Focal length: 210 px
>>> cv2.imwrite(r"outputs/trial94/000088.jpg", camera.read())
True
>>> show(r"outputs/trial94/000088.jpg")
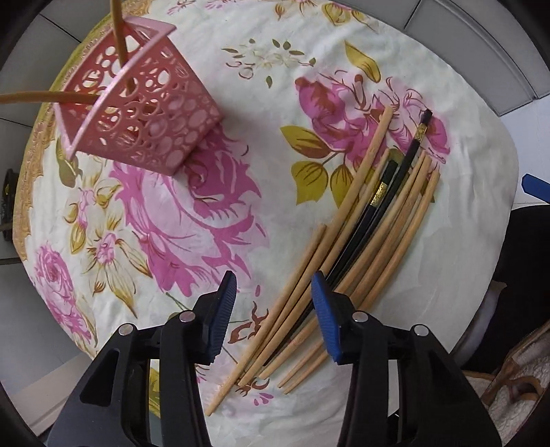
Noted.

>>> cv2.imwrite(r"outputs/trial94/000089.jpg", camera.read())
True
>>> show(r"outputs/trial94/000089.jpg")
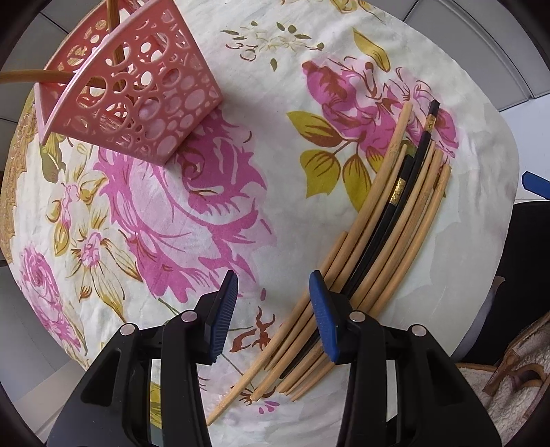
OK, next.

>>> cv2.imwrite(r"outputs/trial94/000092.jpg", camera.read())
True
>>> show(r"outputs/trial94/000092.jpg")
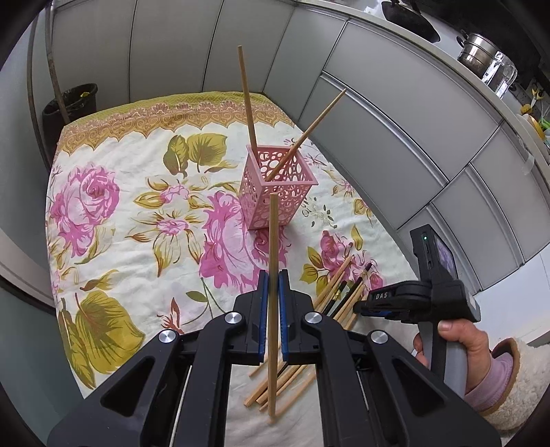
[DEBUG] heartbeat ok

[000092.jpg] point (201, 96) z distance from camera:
47 cm
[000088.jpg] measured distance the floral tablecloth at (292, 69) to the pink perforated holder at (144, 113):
13 cm
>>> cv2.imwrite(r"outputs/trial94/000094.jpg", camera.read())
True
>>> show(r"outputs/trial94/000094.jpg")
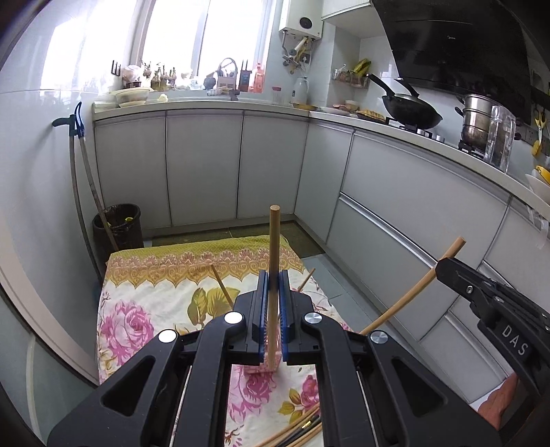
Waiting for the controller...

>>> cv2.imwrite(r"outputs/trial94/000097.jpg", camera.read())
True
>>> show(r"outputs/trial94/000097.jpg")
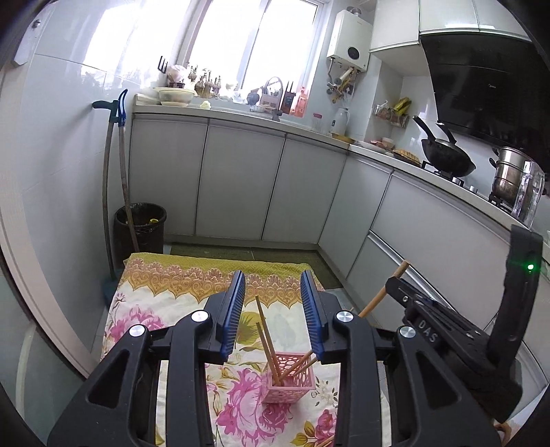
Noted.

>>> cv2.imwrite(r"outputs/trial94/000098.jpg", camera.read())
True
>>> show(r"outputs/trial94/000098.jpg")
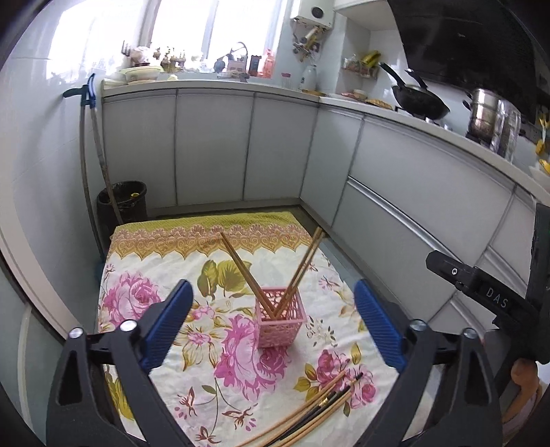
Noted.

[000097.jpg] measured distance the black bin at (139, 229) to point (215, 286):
45 cm
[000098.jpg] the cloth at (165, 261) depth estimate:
48 cm
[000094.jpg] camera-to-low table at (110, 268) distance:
49 cm
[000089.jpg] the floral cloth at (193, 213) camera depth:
14 cm
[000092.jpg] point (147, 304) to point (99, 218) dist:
15 cm
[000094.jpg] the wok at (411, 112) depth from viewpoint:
73 cm
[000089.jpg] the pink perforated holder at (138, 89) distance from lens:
7 cm
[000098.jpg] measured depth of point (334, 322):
42 cm
